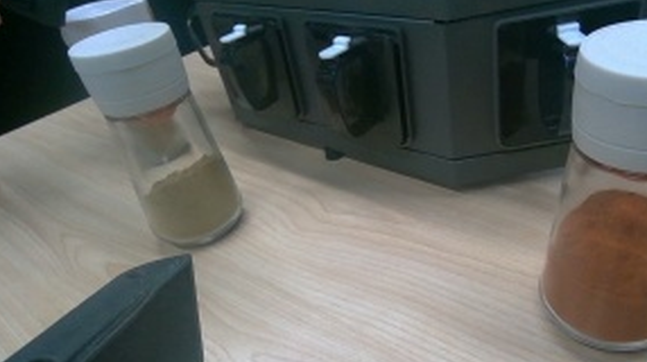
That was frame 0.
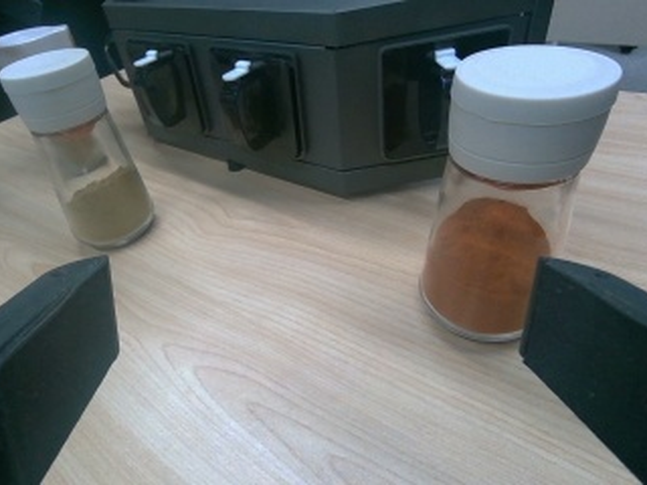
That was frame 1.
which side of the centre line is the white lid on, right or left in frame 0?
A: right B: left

B

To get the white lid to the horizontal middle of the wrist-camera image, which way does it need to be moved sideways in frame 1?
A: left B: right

B

